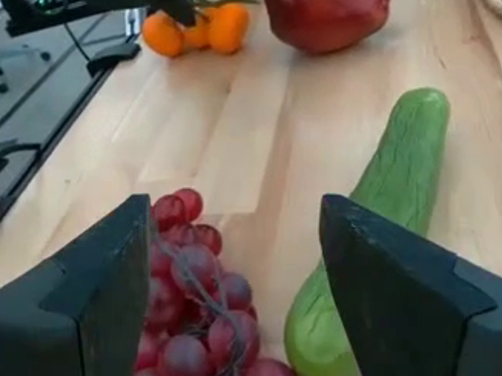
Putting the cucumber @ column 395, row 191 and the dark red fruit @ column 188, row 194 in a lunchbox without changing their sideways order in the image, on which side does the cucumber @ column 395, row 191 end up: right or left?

Right.

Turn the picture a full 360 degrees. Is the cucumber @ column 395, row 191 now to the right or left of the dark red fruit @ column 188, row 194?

Right.

